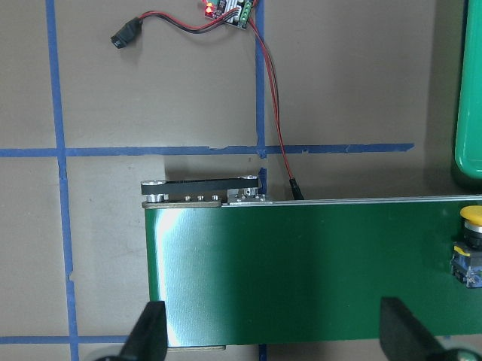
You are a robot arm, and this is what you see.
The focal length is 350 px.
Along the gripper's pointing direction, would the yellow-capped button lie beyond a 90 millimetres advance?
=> Yes
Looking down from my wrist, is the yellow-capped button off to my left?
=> No
